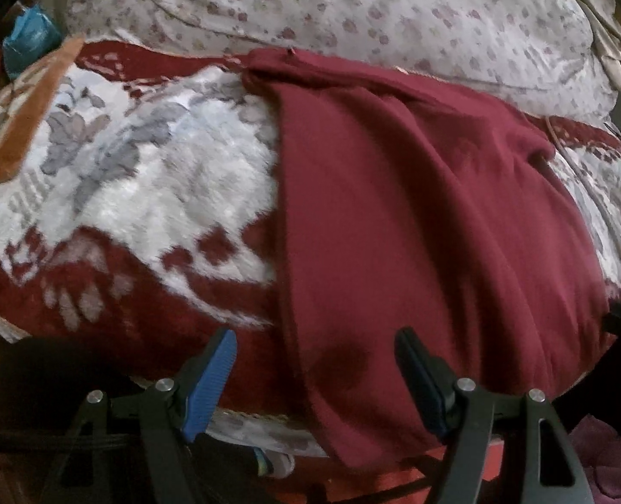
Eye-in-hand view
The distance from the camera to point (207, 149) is nineteen centimetres.
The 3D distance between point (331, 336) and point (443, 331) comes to six centimetres.
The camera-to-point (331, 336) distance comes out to thirteen centimetres.
